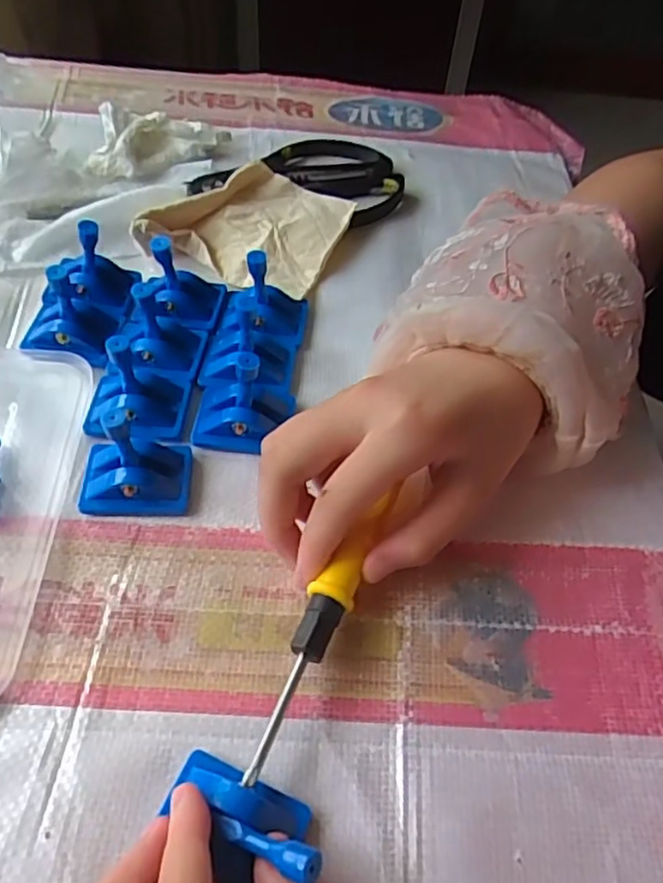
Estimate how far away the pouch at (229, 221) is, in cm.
37.6
